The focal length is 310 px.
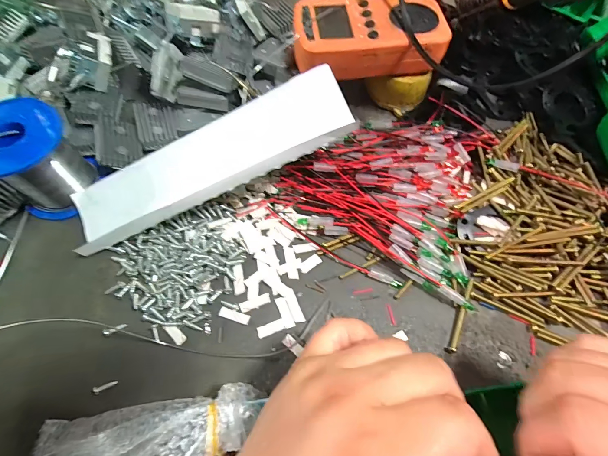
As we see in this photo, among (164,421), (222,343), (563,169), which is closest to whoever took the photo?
(164,421)

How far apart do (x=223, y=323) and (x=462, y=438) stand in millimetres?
158

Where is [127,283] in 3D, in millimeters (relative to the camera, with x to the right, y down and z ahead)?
(-129, 41, 229)

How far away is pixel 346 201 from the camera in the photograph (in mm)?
253

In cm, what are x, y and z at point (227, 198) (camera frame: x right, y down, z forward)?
(-6.4, -2.5, 26.6)

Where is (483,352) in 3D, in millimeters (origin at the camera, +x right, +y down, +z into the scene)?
(123, 86, 216)

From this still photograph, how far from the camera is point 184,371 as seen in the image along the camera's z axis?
0.212 m

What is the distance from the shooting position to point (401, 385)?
123 mm

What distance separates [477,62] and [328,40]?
7.27 inches

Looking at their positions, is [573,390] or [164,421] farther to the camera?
[164,421]

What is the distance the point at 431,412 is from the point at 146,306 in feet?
0.628

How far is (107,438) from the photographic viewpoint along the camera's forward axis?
17.6 cm

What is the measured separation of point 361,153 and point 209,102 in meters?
0.146

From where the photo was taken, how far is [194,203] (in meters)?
0.236

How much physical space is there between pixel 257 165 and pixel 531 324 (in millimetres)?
231

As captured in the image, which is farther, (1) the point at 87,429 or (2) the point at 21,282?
(2) the point at 21,282

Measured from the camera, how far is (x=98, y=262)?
0.238m

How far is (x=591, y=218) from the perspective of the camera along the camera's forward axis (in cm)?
25.1

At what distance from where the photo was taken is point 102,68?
27.2 cm

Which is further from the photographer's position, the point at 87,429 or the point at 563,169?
the point at 563,169

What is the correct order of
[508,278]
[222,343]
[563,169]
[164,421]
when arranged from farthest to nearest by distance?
[563,169] > [508,278] > [222,343] > [164,421]

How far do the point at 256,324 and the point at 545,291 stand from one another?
0.213 m

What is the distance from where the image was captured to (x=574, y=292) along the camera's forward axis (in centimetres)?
23.6
